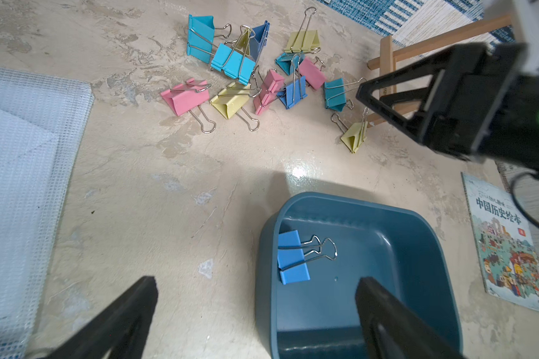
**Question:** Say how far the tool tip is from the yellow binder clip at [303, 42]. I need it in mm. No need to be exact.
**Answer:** 347 millimeters

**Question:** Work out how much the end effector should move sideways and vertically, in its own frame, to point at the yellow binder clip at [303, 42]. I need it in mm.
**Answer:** right: 71 millimeters / up: 102 millimeters

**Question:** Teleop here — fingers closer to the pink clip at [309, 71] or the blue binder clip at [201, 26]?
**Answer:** the blue binder clip

